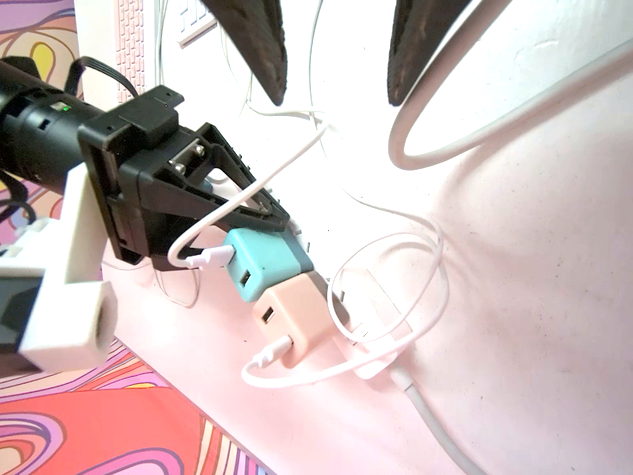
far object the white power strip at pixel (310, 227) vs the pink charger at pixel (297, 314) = The white power strip.
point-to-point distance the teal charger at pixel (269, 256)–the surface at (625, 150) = 18.0 centimeters.
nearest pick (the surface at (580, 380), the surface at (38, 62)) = The surface at (580, 380).
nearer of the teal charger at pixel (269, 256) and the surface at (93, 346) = The surface at (93, 346).
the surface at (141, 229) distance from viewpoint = 17.5 centimeters.
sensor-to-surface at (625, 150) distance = 10.1 centimeters.
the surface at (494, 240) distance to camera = 13.5 centimeters.
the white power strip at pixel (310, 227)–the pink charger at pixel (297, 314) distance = 6.1 centimeters.
